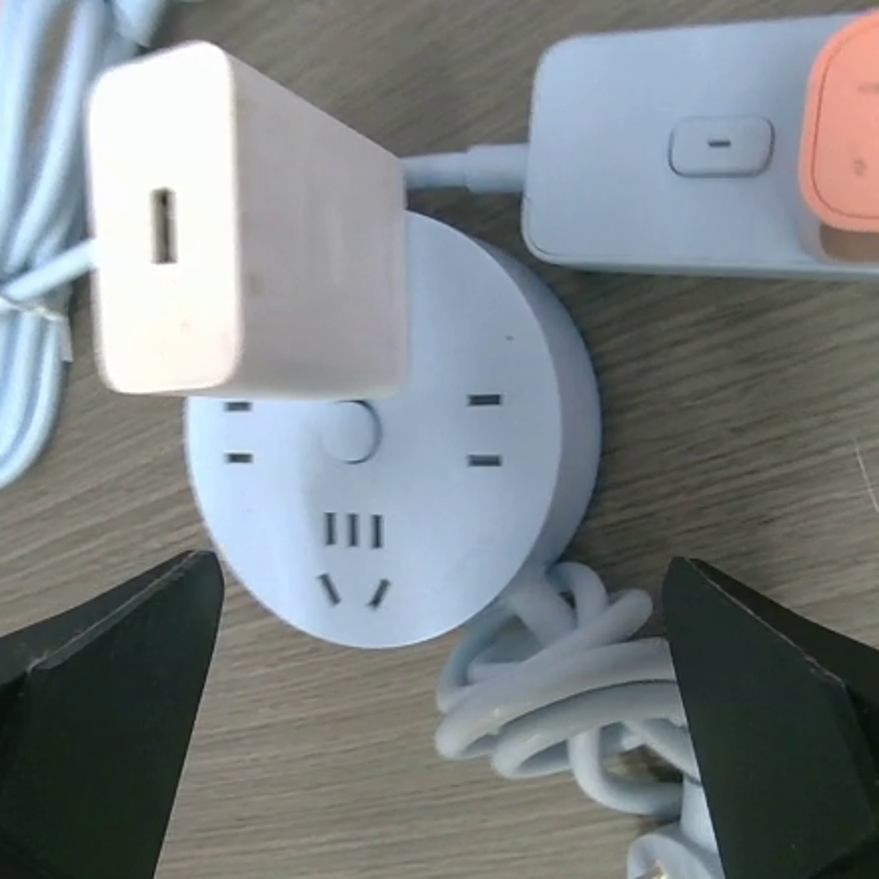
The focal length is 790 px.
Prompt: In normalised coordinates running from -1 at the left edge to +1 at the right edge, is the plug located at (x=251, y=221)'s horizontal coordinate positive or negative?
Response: negative

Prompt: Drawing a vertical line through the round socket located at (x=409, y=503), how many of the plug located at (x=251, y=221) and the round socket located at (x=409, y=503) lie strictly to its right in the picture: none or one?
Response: none

